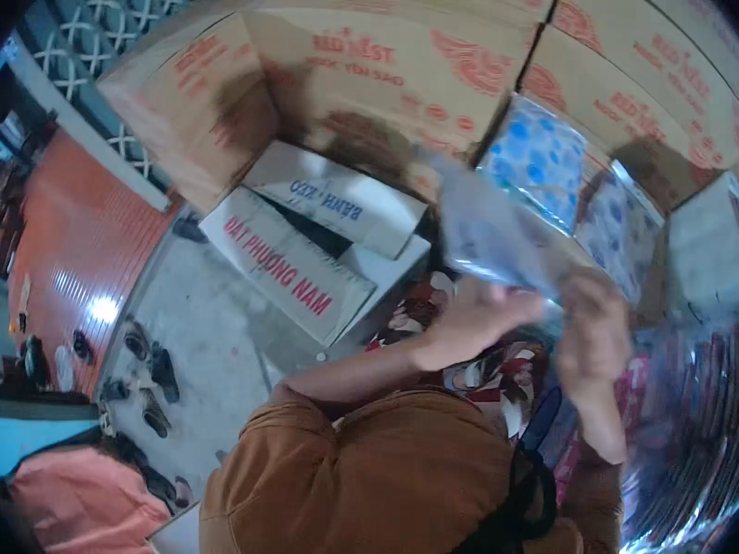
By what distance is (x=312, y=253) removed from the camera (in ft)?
2.135

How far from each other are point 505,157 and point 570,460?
1.622 ft

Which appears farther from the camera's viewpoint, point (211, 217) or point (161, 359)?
point (161, 359)

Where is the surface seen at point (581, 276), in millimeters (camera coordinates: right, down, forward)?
(158, 0, 169)

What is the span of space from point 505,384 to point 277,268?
578 millimetres

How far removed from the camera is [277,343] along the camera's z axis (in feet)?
3.317

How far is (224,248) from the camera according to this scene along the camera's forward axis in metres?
0.639

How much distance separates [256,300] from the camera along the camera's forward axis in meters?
1.071

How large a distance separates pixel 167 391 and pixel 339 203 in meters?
1.092

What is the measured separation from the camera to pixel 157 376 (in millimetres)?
941

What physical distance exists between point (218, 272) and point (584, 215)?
50.60 inches

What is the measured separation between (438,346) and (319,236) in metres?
0.499

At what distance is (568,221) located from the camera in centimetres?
41.1

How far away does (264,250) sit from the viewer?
0.648m

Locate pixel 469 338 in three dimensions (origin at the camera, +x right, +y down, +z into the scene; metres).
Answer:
(0.076, 0.047, 0.203)

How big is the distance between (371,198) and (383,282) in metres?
0.217

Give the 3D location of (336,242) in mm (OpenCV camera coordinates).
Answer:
(-78, -80, 662)

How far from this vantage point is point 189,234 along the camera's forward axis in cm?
117.5

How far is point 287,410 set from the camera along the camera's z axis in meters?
0.228
